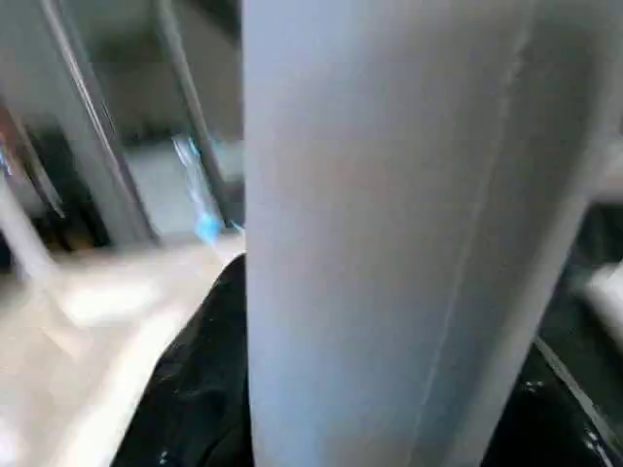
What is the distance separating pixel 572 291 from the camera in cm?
37.3
